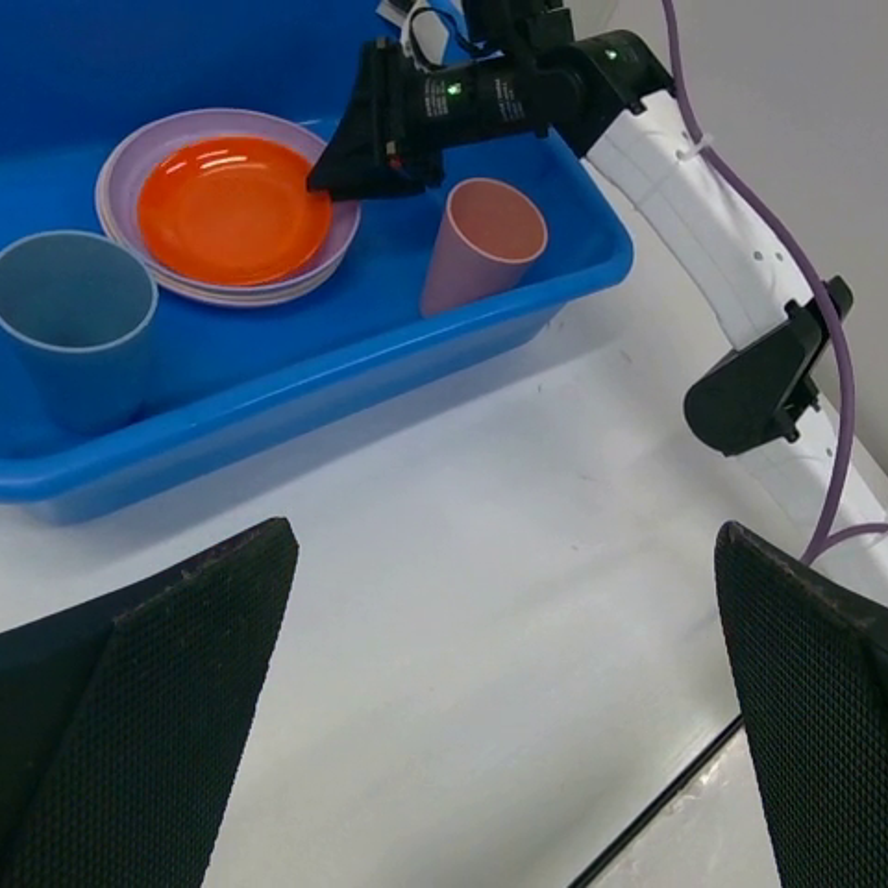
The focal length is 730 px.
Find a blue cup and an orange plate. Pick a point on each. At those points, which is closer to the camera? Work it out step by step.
Blue cup: pixel (74, 296), depth ≈ 46.0 cm
Orange plate: pixel (230, 217), depth ≈ 61.0 cm
Depths: 46.0 < 61.0
Closer: blue cup
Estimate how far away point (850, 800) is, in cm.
8.5
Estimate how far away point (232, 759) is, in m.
0.118
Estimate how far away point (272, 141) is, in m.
0.638
